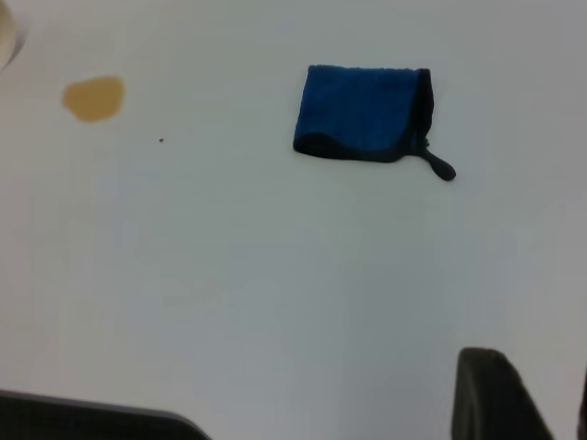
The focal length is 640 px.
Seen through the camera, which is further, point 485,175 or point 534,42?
point 534,42

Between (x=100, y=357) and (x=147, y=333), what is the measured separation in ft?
0.123

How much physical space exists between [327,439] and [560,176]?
0.313 m

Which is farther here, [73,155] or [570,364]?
[73,155]

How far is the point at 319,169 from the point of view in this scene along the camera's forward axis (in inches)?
22.87

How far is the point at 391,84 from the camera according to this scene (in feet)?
2.047

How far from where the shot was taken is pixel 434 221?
554 millimetres

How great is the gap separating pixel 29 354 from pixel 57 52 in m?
0.320

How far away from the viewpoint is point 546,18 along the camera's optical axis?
68.7cm

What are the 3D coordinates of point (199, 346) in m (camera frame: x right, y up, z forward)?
(-0.072, -0.097, 0.492)

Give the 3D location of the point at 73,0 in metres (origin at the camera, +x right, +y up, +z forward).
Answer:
(-0.236, 0.236, 0.694)

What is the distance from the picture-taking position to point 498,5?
69.7 centimetres

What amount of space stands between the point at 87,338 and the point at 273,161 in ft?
0.723

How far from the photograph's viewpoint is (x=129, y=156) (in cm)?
58.7

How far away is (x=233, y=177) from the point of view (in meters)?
0.575

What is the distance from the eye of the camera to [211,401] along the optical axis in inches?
18.52

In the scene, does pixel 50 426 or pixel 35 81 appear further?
pixel 35 81
